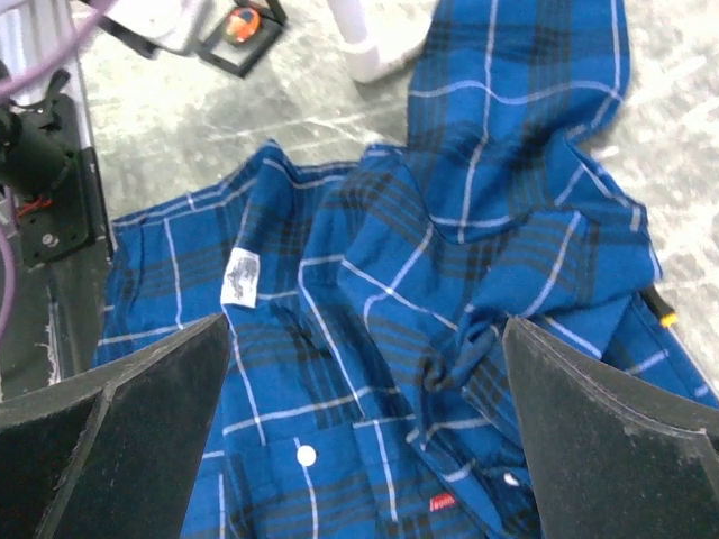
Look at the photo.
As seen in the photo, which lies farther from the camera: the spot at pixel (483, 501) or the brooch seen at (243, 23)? The brooch seen at (243, 23).
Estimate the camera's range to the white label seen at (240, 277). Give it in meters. Approx. 0.38 meters.
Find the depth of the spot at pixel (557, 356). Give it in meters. Approx. 0.10 meters.
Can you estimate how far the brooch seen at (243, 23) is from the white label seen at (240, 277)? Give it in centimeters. Approx. 29 centimeters.
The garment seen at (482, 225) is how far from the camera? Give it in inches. Approx. 14 inches.
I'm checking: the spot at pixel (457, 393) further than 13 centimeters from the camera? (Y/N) Y.
